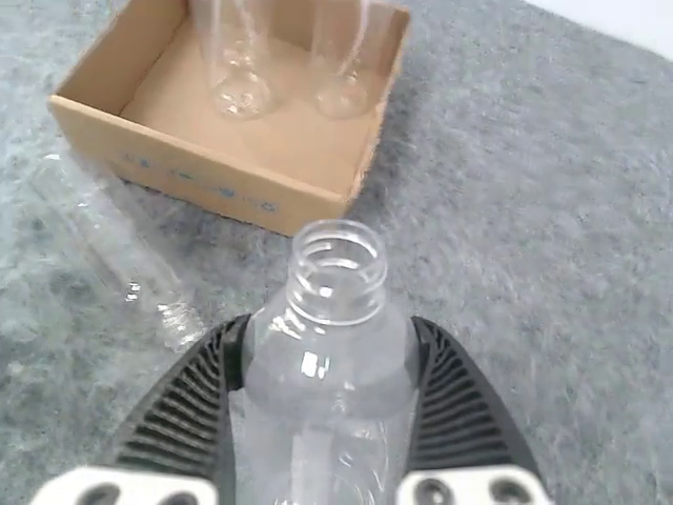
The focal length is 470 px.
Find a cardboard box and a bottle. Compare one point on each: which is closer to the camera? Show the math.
Cardboard box: at (134, 107), depth ≈ 30.5 cm
Bottle: at (330, 349), depth ≈ 11.6 cm
Depths: 11.6 < 30.5
Answer: bottle
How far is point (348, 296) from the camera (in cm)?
11.8
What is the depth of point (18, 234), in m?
0.255
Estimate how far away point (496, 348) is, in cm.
25.5
